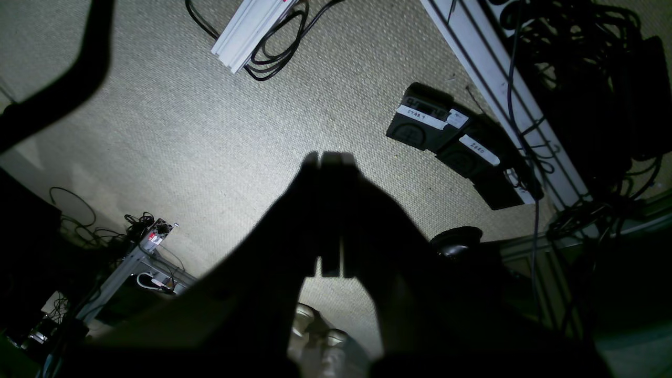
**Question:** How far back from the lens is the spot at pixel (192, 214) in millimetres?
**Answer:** Somewhere near 1058 millimetres.

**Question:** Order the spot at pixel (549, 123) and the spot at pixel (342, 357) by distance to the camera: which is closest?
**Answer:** The spot at pixel (549, 123), by the look of it.

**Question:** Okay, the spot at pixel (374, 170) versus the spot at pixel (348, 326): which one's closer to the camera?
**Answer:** The spot at pixel (374, 170).

